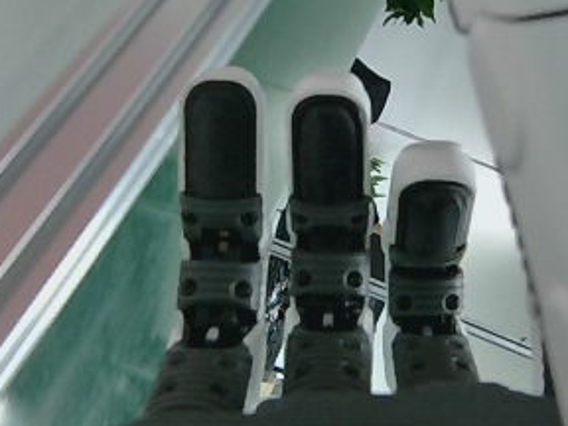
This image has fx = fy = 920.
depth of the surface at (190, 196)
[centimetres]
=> 19.1
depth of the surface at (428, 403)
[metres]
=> 0.115
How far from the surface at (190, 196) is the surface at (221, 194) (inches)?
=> 0.3
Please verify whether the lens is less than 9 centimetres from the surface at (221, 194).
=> no
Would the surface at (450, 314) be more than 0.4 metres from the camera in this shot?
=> no
